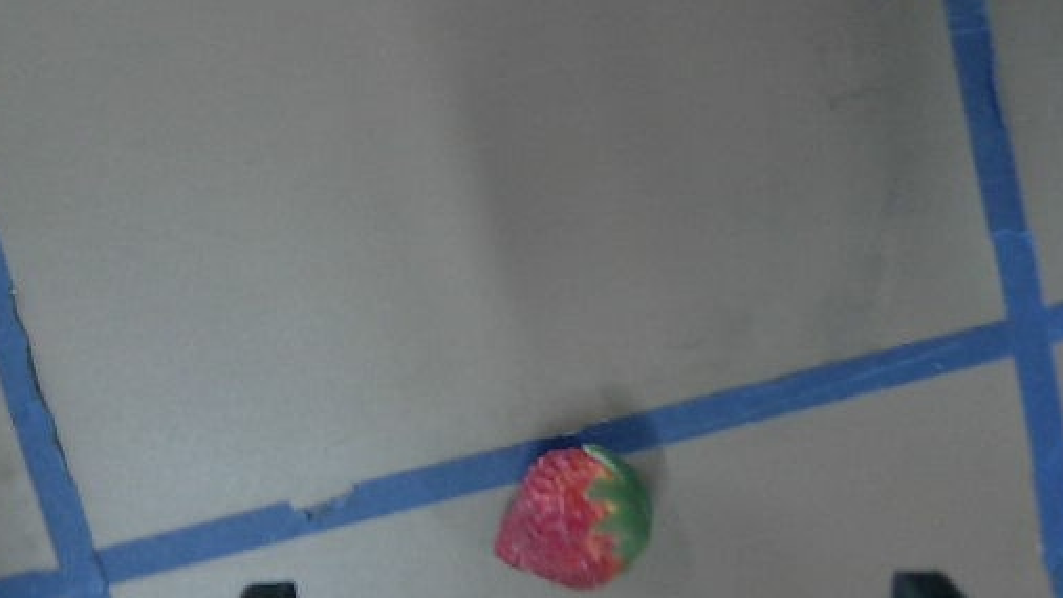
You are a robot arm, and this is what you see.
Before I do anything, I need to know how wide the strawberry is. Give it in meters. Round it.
0.03
